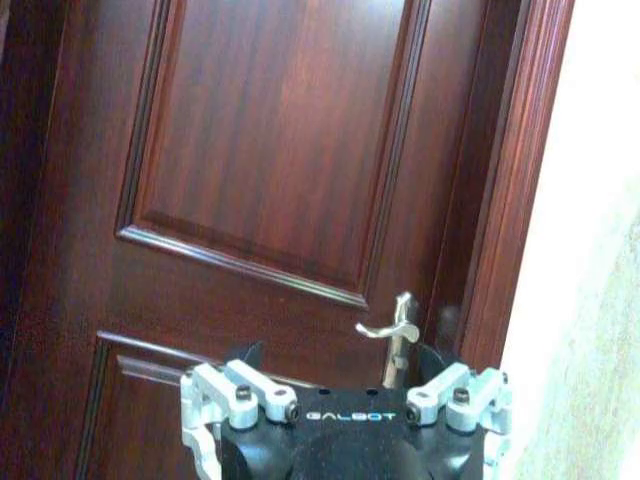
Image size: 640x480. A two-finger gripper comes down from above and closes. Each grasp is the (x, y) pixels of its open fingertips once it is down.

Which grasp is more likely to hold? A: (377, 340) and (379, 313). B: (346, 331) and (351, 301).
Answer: A

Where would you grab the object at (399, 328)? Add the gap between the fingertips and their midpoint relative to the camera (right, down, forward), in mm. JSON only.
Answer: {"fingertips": [[376, 338], [385, 312]], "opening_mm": 40, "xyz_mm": [102, 111, 593]}

